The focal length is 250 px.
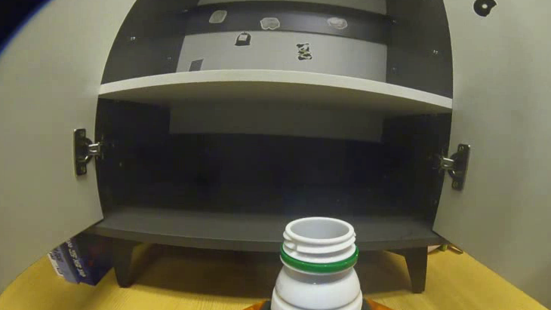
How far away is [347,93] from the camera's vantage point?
0.26m

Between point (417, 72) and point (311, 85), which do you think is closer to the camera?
point (311, 85)

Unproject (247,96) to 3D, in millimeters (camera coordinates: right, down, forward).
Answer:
(-42, -98, 342)

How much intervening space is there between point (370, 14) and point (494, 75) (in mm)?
438

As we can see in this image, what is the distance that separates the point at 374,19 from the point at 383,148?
377mm

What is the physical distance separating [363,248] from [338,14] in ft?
1.85

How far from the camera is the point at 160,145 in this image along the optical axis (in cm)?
44.8

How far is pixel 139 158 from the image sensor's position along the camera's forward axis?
0.37 metres

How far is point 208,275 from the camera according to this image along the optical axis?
1.063 ft

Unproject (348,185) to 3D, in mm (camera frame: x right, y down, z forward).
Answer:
(145, 69, 462)

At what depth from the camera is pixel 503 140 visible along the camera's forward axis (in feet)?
0.49

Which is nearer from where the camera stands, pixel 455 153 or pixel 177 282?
pixel 455 153

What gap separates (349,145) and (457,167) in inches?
10.98

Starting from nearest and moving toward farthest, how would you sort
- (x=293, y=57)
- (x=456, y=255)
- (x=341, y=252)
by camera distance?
1. (x=341, y=252)
2. (x=456, y=255)
3. (x=293, y=57)

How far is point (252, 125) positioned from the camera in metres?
0.48

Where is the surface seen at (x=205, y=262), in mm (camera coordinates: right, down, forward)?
(-126, 198, 361)

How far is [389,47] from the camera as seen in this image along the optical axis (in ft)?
1.53

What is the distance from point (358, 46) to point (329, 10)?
0.436ft

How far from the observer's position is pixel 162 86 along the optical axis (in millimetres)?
241

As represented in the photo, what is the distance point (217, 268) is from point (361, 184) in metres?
0.34

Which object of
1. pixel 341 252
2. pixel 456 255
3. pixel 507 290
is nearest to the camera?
pixel 341 252

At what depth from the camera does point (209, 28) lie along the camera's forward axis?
0.49 metres
